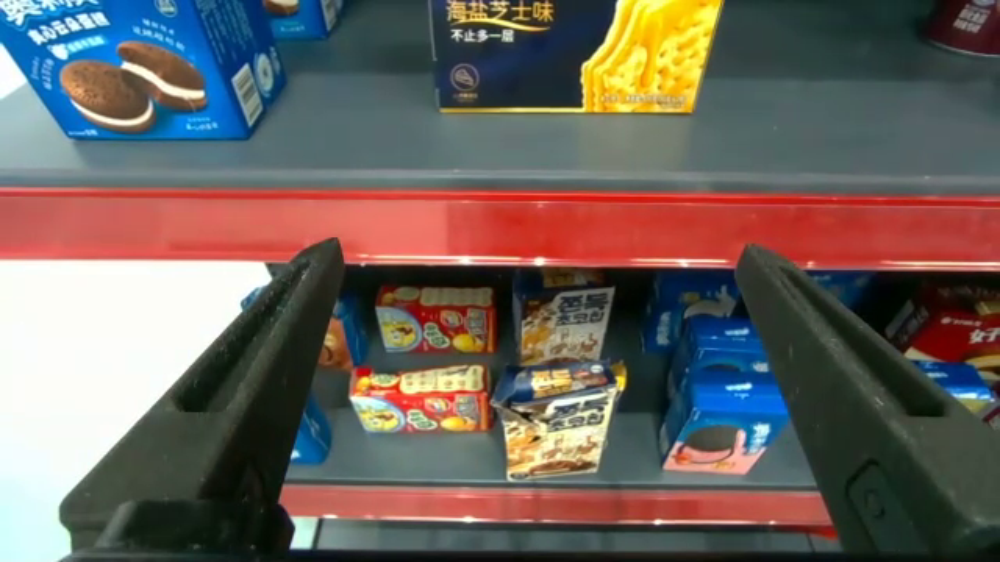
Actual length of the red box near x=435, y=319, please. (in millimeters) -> 143mm.
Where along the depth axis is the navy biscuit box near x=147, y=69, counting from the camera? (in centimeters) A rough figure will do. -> 27cm.
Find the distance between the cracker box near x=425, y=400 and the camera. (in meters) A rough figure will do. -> 0.56m.
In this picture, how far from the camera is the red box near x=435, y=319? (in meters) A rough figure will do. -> 0.62m.
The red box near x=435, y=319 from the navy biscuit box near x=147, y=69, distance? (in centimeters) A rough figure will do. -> 40cm.
